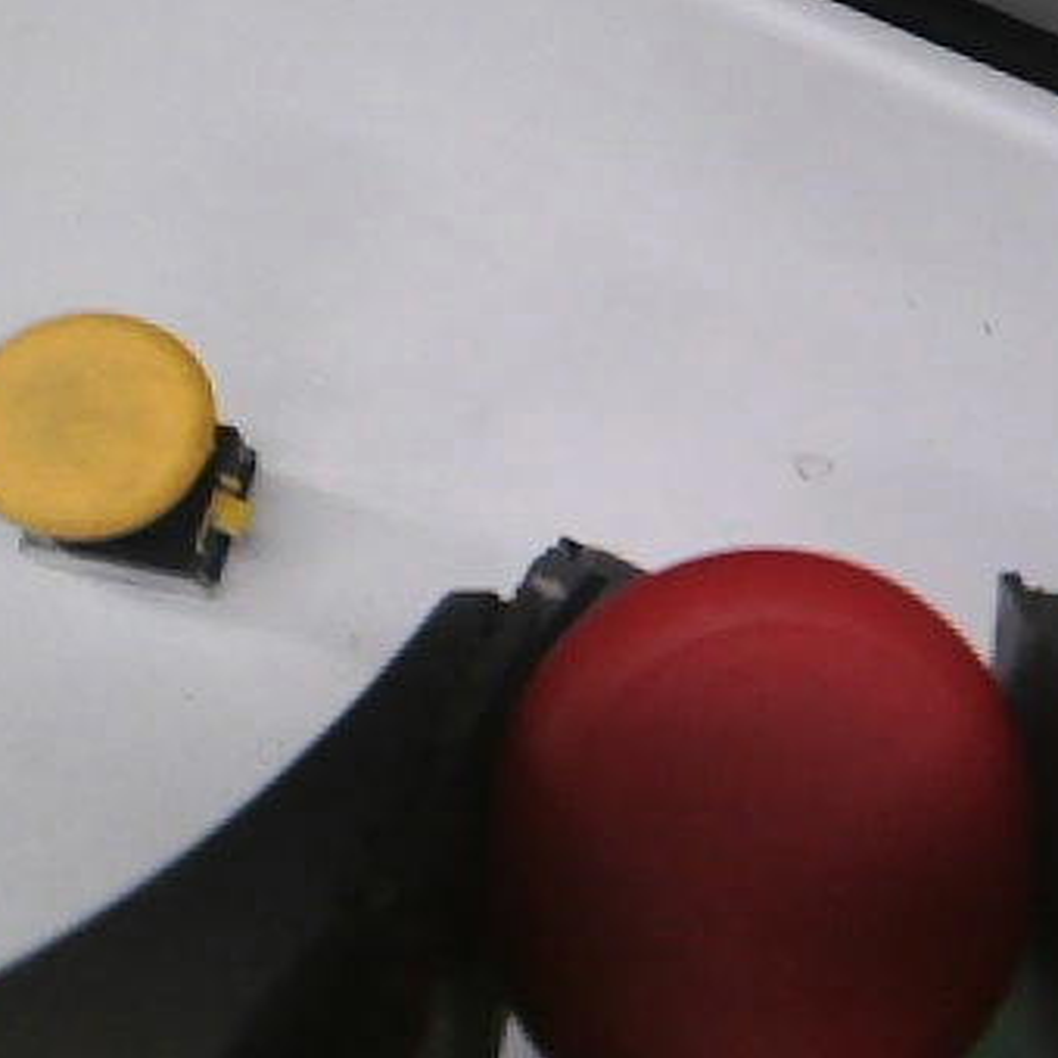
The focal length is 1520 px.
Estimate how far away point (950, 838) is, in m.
0.103
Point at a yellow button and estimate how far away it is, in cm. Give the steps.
Pixel: (85, 421)
Edge pixels: (87, 315), (87, 539)
Apparent size = 539 - 315 = 224 px
Physical size ≈ 3.6 cm
Distance = focal length * physical size / apparent size = 1520 * 3.6 / 224 = 24.4 cm
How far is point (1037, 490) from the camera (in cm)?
35.0
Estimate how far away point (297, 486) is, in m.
0.318
